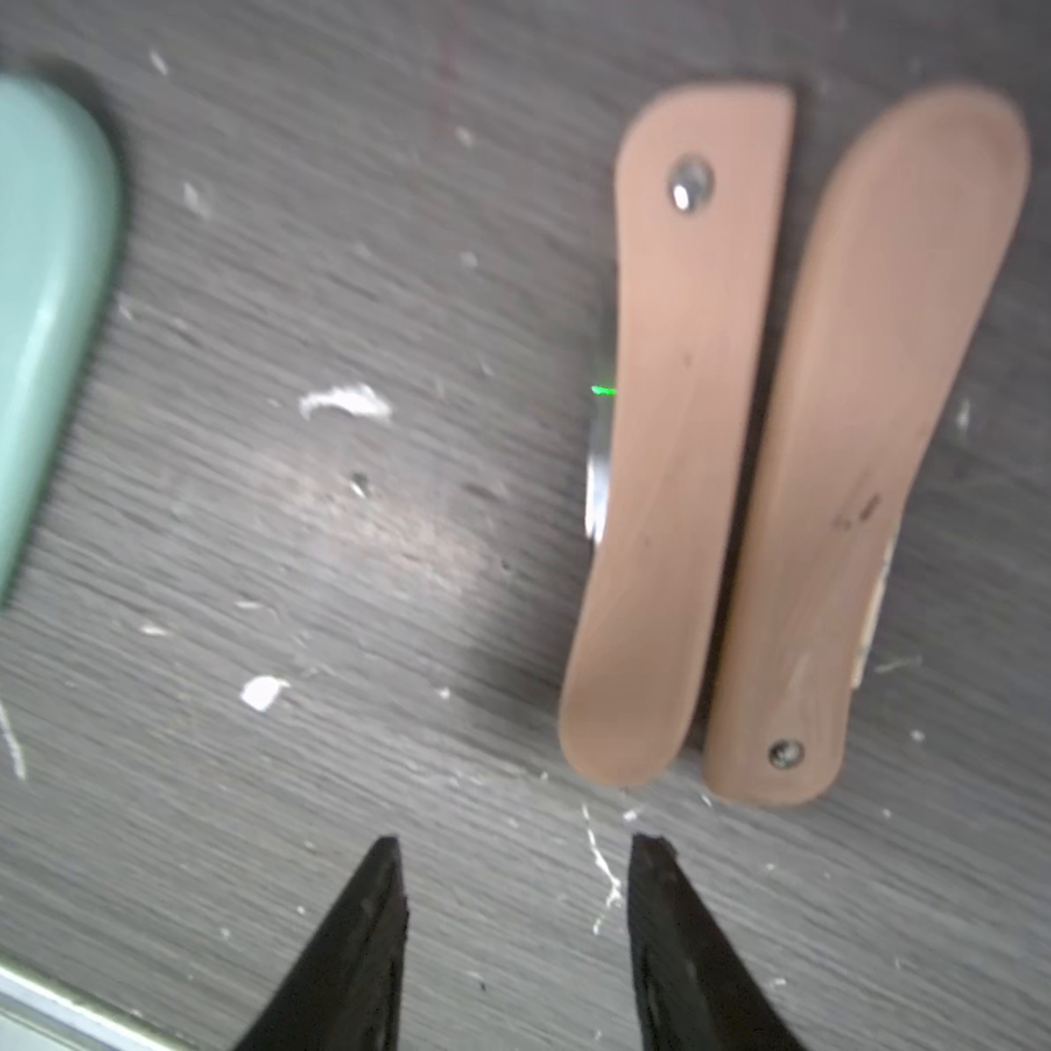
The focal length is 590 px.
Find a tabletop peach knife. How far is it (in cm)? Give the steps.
Pixel: (920, 206)
Edges: (766, 415), (919, 464)
Apparent size = √((919 - 766)² + (464 - 415)²) = 161 px
Actual size ≈ 2.1 cm
Distance from the camera = focal length · actual size / apparent size = 590 · 2.1 / 161 = 7.7 cm
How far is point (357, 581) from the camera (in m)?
0.110
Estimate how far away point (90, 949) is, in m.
0.158
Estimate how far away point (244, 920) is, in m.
0.145
